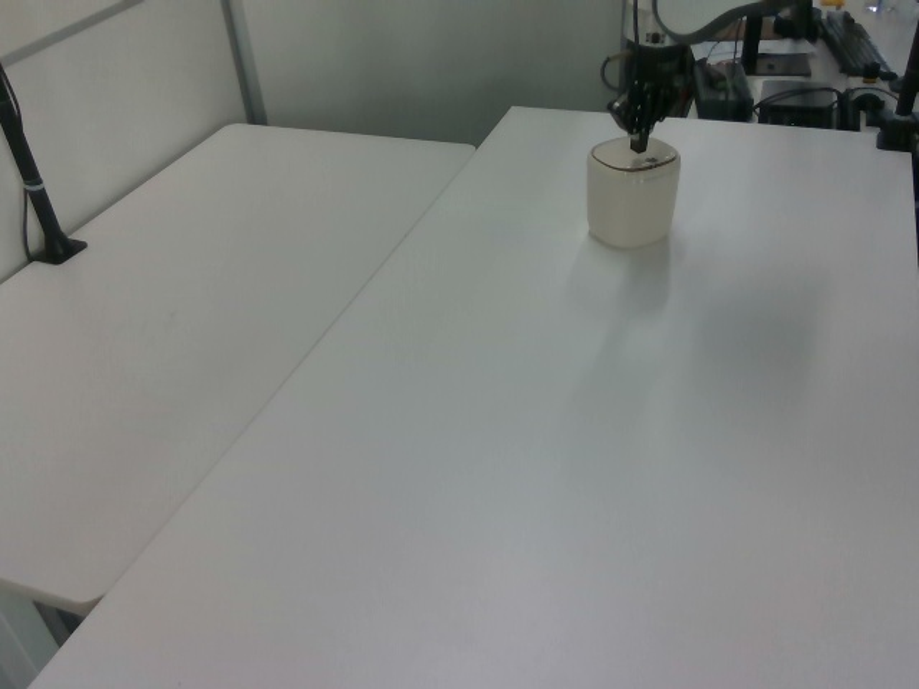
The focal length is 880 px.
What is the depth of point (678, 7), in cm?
101.4
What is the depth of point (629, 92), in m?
1.228
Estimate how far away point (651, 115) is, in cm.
127.7
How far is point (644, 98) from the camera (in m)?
1.240
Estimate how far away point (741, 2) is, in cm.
98.2
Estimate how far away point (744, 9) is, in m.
0.985
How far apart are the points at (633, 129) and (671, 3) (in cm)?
26.8
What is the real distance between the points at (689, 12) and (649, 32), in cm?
14.8
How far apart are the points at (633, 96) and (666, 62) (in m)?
0.066
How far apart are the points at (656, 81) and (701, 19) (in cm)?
19.6
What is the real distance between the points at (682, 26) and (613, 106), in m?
0.221
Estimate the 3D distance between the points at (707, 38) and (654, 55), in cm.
15.4
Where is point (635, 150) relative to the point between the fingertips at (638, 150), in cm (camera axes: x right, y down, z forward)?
-0.7, 0.3, -1.5
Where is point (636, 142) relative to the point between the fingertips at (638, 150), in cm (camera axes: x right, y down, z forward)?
-0.7, -0.6, -2.2
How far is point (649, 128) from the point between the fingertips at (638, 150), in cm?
4.3
